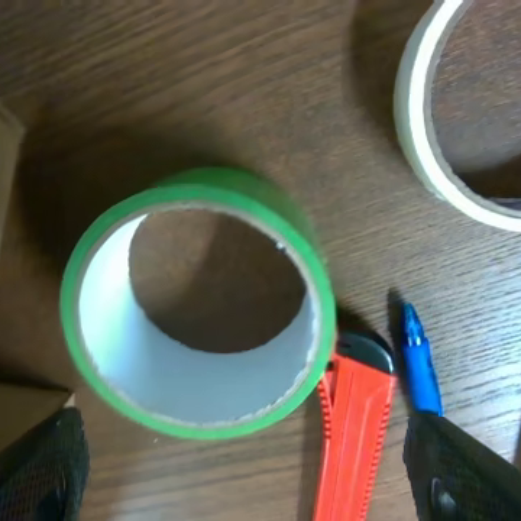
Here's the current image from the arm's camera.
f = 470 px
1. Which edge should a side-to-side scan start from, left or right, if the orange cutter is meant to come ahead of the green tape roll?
Right.
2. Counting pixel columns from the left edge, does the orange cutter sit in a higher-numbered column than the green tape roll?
Yes.
